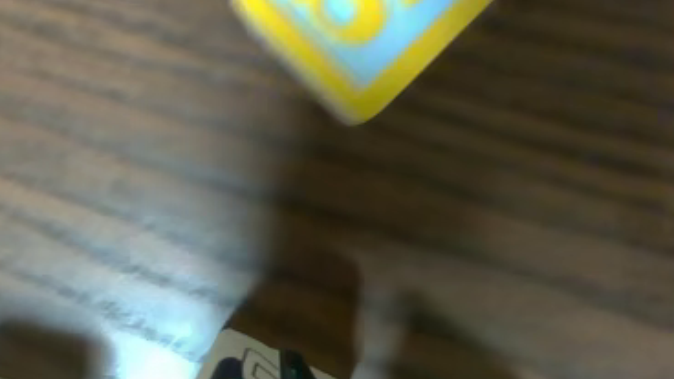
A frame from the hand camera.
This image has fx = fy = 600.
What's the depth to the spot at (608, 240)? ~12.7 centimeters
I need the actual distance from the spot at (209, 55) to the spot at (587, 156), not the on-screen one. ~7.8 centimeters
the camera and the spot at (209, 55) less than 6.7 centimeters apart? nope
